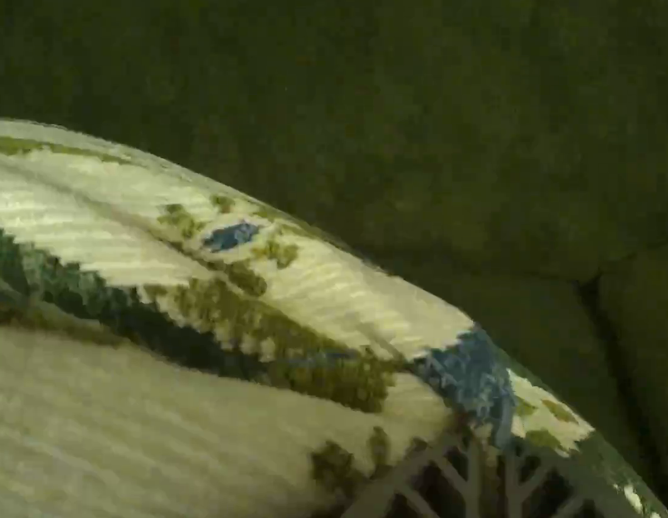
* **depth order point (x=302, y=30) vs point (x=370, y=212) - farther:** Point (x=370, y=212)
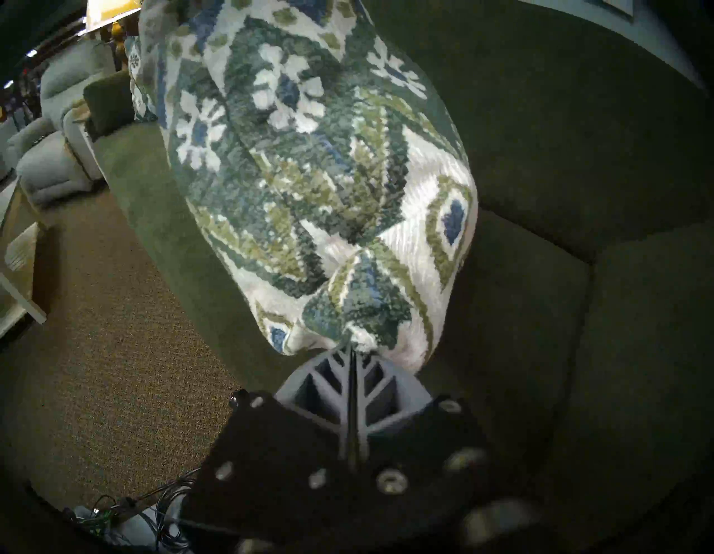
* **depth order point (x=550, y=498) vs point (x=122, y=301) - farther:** Point (x=122, y=301)
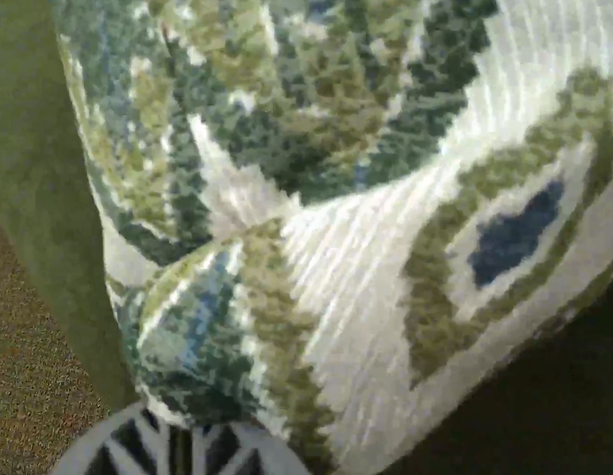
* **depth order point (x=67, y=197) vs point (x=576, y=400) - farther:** Point (x=67, y=197)
